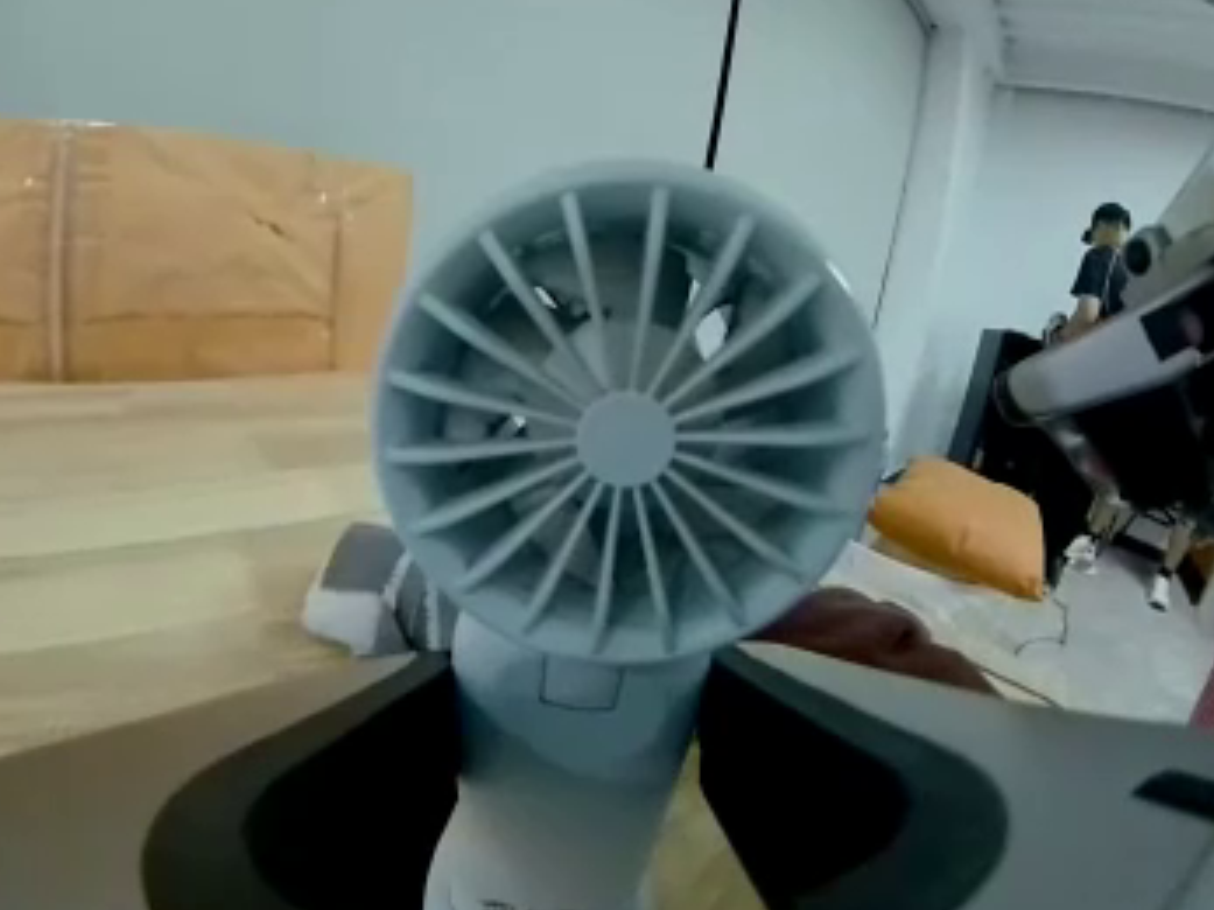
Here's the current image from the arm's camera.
I'm about to grab the round fan grille. How wide is it? [metres] Answer: 0.067 meters.
